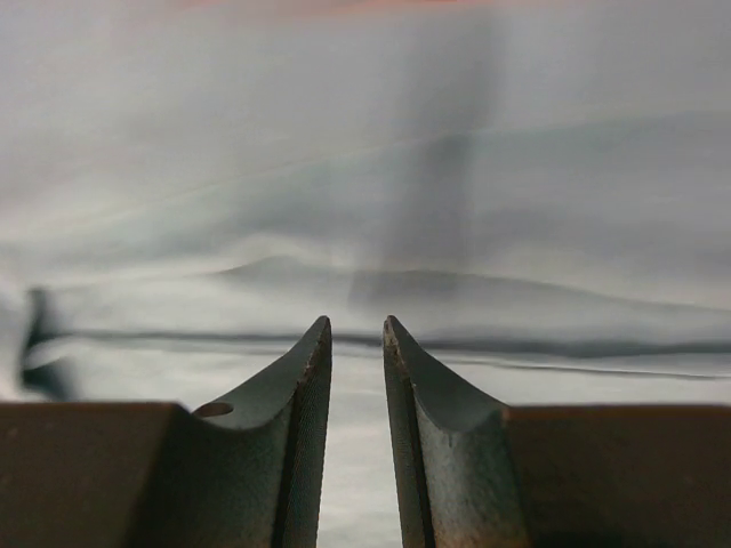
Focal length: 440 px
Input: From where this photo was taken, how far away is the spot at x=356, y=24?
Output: 0.131 m from the camera.
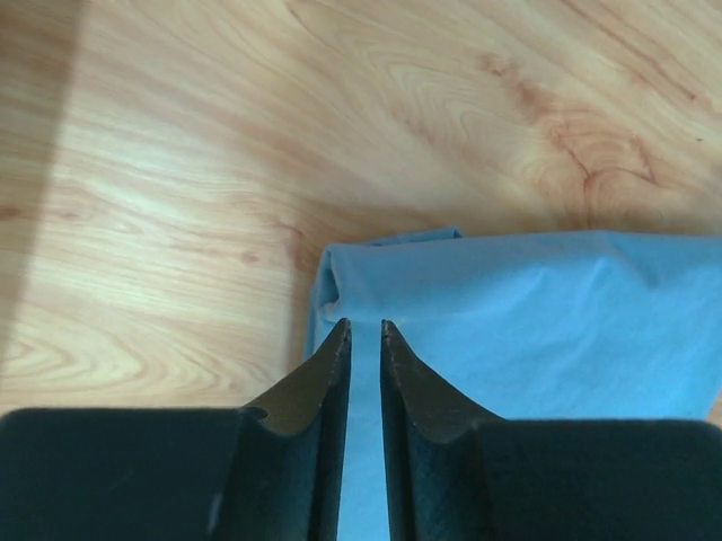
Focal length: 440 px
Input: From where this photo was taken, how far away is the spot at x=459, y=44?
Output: 0.188 m from the camera.
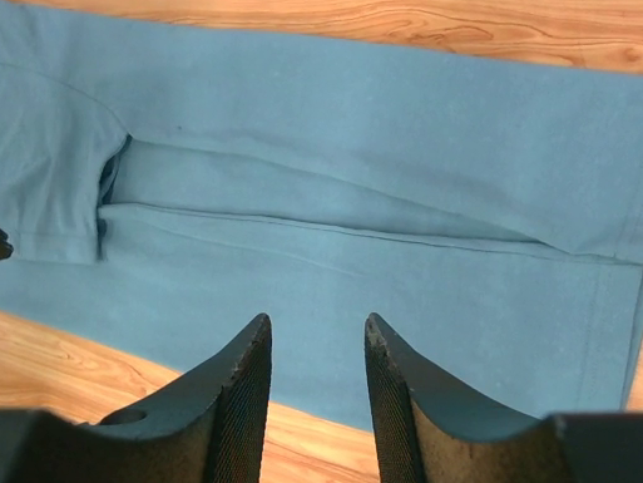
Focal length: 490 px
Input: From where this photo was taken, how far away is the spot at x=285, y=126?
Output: 0.358 m from the camera.
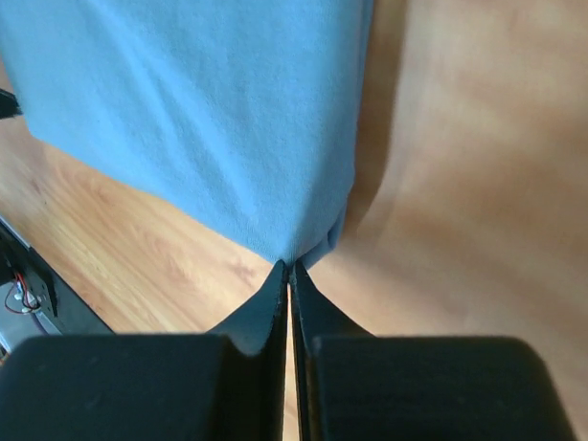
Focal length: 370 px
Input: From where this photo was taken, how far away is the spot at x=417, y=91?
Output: 0.113 m from the camera.
